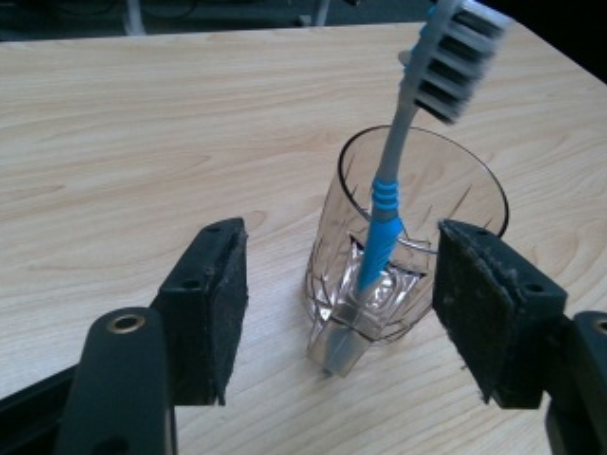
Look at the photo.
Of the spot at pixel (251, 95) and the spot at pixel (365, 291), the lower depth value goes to the spot at pixel (365, 291).
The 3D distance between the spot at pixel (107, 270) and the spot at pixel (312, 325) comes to 12 cm.
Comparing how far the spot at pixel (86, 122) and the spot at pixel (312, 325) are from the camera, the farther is the spot at pixel (86, 122).
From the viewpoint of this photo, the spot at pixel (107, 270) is 23 cm away.
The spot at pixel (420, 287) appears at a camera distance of 17 cm.
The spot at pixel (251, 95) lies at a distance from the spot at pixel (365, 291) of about 26 cm.
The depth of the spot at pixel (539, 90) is 48 cm.
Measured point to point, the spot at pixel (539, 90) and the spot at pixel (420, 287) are 43 cm apart.
